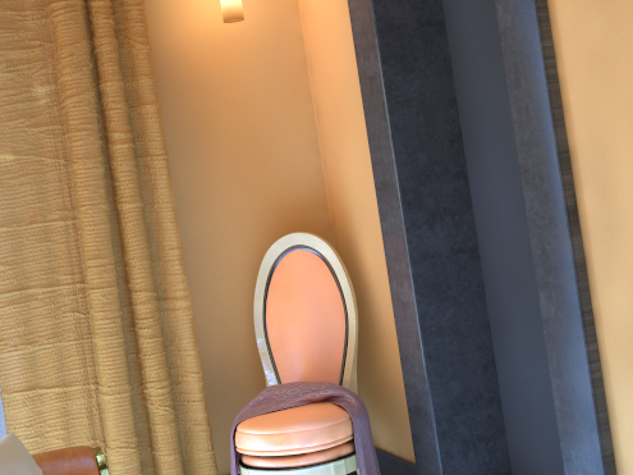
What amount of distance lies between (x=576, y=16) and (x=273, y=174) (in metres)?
2.04

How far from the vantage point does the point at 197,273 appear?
15.4 ft

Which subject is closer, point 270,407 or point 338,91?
point 270,407

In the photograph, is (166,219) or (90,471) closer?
(90,471)

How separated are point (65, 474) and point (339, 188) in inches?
68.4

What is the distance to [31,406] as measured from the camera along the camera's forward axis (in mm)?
4334

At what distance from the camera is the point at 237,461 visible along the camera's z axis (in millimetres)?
4480

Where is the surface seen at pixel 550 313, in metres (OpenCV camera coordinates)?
(0.68, 0.22, 3.31)

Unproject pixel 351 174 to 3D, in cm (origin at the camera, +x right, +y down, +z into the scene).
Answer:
(14, -26, 464)

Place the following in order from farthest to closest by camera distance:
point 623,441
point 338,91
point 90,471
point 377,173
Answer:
point 338,91 → point 377,173 → point 90,471 → point 623,441

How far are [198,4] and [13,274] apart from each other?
135 cm

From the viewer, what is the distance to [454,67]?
4.20m

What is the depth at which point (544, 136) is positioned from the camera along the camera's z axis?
3.18 m

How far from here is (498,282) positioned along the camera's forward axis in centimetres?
416

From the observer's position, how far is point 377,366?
15.4ft

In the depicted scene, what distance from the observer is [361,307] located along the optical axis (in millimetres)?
4757

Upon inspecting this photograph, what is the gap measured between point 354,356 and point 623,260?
1748 millimetres

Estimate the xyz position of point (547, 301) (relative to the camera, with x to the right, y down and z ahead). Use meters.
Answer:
(0.67, 0.18, 3.31)

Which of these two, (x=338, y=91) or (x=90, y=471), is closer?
(x=90, y=471)

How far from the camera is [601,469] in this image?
3193 millimetres

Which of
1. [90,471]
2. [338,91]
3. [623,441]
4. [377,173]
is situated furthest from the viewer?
[338,91]

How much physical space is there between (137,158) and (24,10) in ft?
2.33

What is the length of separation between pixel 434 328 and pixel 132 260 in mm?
1188
